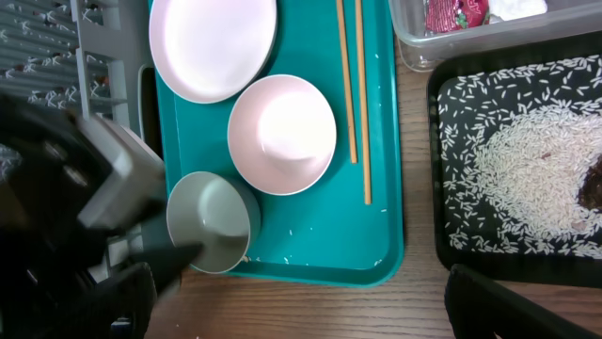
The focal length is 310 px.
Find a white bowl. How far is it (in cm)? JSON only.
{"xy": [280, 125], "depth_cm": 34.7}
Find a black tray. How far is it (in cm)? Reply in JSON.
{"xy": [557, 269], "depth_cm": 26.1}
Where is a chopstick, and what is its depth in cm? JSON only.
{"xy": [350, 108], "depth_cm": 31.7}
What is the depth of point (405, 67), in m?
0.30
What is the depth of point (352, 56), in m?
0.31
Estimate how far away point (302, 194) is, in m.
0.35
